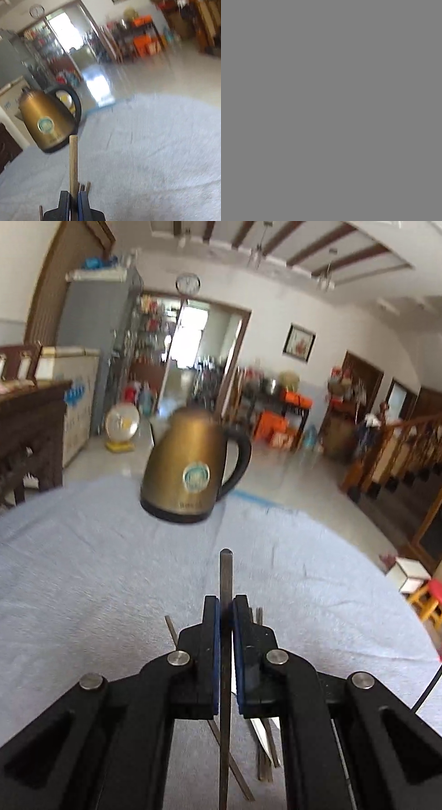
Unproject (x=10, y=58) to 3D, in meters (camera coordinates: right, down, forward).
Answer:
(-1.549, -0.940, 2.456)

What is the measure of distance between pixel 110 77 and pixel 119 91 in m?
1.033

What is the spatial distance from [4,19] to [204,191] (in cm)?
504.5

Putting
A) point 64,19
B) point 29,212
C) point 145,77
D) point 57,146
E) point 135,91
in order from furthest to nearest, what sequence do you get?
point 64,19
point 145,77
point 135,91
point 57,146
point 29,212

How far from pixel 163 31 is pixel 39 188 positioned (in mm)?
4727

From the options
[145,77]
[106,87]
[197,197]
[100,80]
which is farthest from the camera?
[100,80]

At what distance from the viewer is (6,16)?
3.521 meters

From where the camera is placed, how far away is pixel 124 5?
3950mm

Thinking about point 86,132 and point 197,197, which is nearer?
point 197,197

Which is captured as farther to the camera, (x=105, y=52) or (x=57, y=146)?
(x=105, y=52)

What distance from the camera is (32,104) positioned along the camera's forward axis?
513 millimetres

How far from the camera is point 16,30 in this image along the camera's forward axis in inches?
146.88

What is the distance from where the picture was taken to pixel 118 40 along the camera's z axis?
398.7 cm

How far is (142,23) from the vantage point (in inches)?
136.75

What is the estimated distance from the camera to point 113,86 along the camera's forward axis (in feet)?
9.435

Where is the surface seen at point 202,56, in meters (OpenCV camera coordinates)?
(1.580, -0.981, 2.583)

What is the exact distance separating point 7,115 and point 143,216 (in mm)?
1688

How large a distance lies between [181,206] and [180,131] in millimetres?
194

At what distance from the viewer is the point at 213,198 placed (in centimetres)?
21.7

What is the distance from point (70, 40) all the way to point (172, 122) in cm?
441.9

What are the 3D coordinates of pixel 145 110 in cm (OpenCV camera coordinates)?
(11.0, -0.3, 53.9)

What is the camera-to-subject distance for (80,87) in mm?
3730

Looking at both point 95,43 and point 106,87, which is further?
point 95,43
